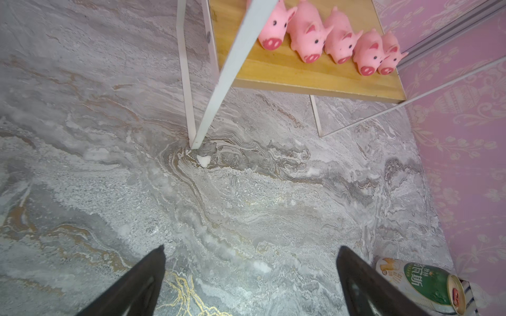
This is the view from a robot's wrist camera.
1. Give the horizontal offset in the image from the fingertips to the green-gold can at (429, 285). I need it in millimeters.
303 mm to the right
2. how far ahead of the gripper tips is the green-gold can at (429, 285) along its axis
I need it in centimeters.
11.2 cm
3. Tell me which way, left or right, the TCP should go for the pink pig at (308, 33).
right
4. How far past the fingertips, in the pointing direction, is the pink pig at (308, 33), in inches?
4.7 in
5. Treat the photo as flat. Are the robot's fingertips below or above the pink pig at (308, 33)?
below
